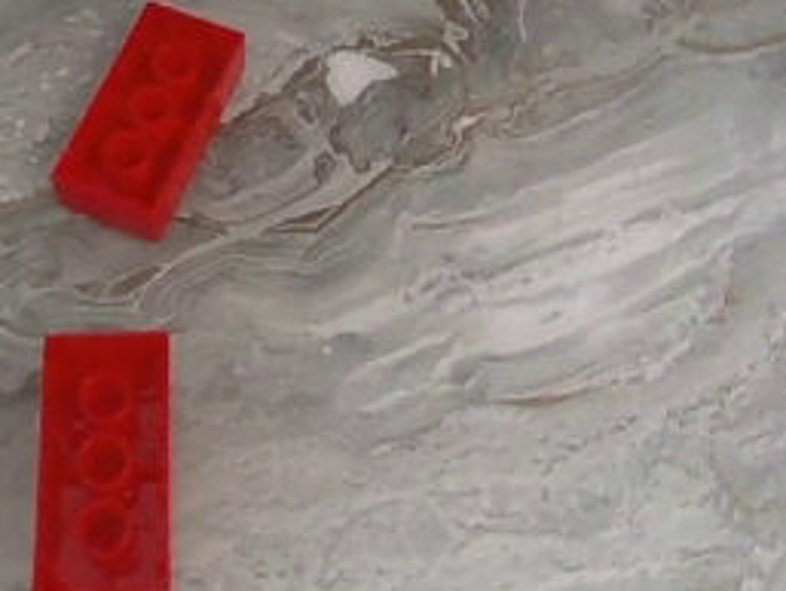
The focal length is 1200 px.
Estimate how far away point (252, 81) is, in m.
0.371
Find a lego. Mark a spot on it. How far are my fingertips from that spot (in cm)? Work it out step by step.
Where the fingertips would meet: pixel (301, 570), depth ≈ 9.3 cm
Lego: pixel (123, 176), depth ≈ 32.9 cm
Ahead = object depth - fingertip depth = 32.9 - 9.3 = 23.6 cm
Right of the fingertips ≈ -4.5 cm
Down from the fingertips ≈ -1.9 cm
Straight-line distance = √(ahead² + right² + down²) = √(23.6² + (-4.5)² + (-1.9)²) = 24.1 cm
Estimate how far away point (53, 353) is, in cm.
30.2
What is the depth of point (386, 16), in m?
0.385
